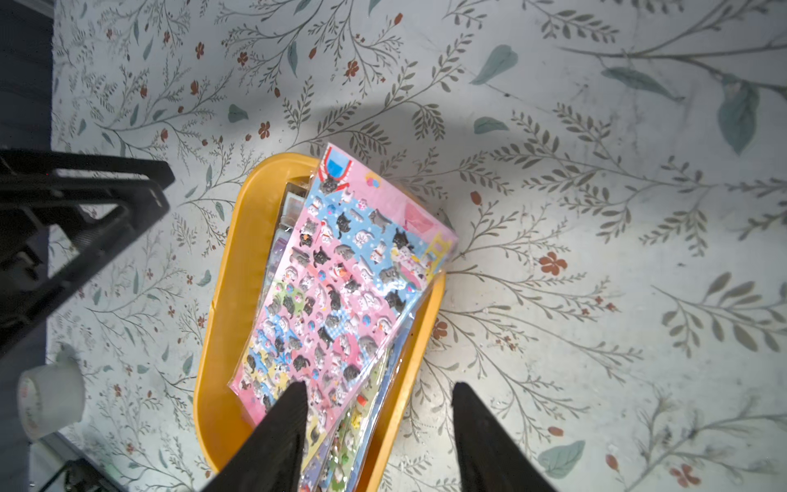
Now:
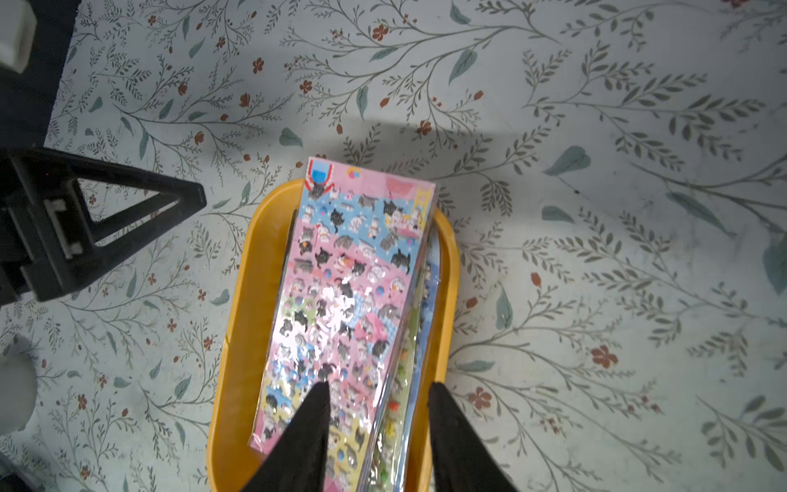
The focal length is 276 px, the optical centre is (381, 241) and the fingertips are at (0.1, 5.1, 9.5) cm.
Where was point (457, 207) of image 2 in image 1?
[392, 142]
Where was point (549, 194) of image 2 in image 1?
[480, 105]
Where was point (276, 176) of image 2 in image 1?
[231, 154]
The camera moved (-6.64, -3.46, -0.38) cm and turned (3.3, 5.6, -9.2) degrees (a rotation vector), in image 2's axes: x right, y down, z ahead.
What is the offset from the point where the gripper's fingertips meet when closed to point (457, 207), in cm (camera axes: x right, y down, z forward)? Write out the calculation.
Match in image 1: (392, 142)
Lens distortion: small
Without the rotation = (392, 142) rotated by (-3.3, -5.6, 9.2) degrees = (379, 161)
Shift in x = 379 − 457 = -78 px
Pixels from centre = 379 − 381 = -2 px
Depth = (focal length × move right − pixels from centre × move ahead) ÷ shift = (276 × (-6.64) − (-2) × (-0.38)) ÷ (-78) = (-1832.64 − 0.76) ÷ (-78) = -1833.4 ÷ (-78) = 23.5 cm
Right of the camera ≈ 6.5 cm
Down from the camera ≈ -2.7 cm
From the fingertips = (right, down, depth) − fingertips = (6.5, -2.7, 23.5) − (0.1, 5.1, 9.5) = (6.4, -7.8, 14.0) cm
Would closing now pinch that exact spot? no
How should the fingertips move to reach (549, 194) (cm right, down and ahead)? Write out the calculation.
Match in image 1: (480, 105)
Lens distortion: small
Without the rotation = (480, 105) rotated by (-3.3, -5.6, 9.2) degrees = (466, 142)
Shift in x = 466 − 549 = -83 px
Pixels from centre = 466 − 381 = 85 px
Depth = (focal length × move right − pixels from centre × move ahead) ÷ shift = (276 × (-6.64) − 85 × (-0.38)) ÷ (-83) = (-1832.64 − (-32.3)) ÷ (-83) = -1800.34 ÷ (-83) = 21.7 cm
Right of the camera ≈ 13.3 cm
Down from the camera ≈ -3.5 cm
From the fingertips = (right, down, depth) − fingertips = (13.3, -3.5, 21.7) − (0.1, 5.1, 9.5) = (13.2, -8.6, 12.2) cm
Would closing now pinch that exact spot? no
